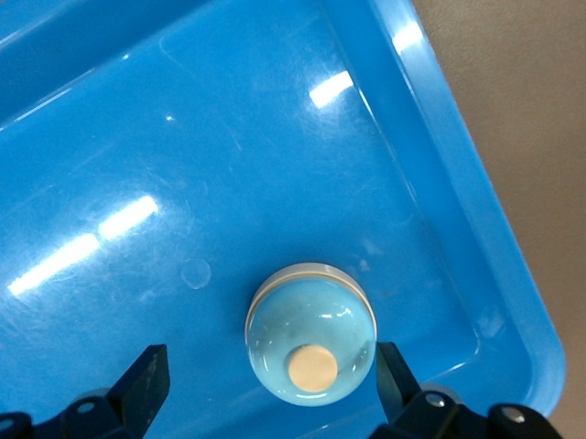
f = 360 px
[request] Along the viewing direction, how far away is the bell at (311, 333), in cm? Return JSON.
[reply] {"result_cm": 14.7}
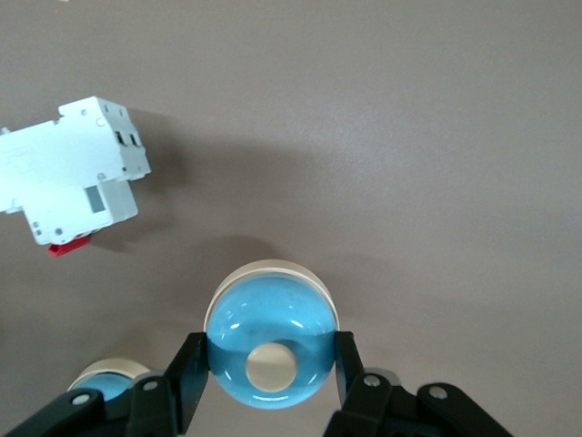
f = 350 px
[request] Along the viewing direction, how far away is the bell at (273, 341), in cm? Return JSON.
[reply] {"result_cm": 13.5}
